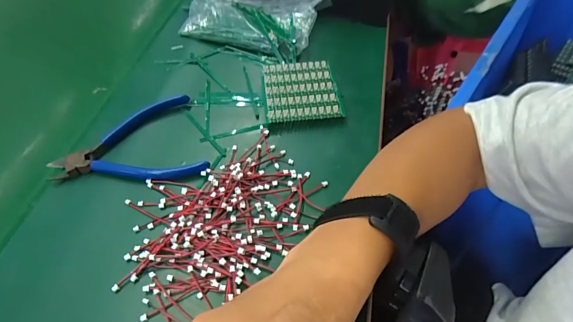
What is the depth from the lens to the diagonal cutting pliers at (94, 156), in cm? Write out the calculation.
Edges: (47, 165), (209, 163)
True size across the line of sight: about 16.2 cm
Size in pixels = sqrt((209 - 47)^2 + (165 - 163)^2) = 162 px
Focal length: about 370 px
Depth = focal length * true size / size in pixels = 370 * 16.2 / 162 = 37.0 cm
